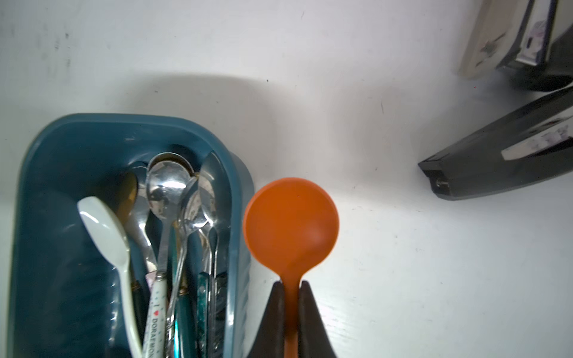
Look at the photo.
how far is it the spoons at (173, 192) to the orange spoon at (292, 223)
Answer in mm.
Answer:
134
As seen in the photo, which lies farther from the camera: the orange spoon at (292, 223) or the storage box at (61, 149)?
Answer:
storage box
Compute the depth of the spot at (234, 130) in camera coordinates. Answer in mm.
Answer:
183
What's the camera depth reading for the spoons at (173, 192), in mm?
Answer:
175
